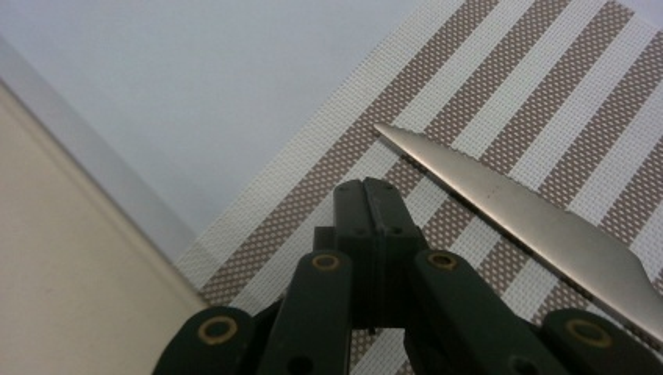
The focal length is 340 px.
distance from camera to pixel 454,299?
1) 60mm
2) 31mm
1
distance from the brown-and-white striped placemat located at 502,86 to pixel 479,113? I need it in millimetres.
15mm.
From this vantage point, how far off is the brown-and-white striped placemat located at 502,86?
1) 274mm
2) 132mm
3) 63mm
2
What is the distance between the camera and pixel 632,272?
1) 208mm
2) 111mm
2
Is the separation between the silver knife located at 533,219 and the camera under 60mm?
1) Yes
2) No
2
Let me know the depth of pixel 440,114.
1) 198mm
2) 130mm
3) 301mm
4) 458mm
2
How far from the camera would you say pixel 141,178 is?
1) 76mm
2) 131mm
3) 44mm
2
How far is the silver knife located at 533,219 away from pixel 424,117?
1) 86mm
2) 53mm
2
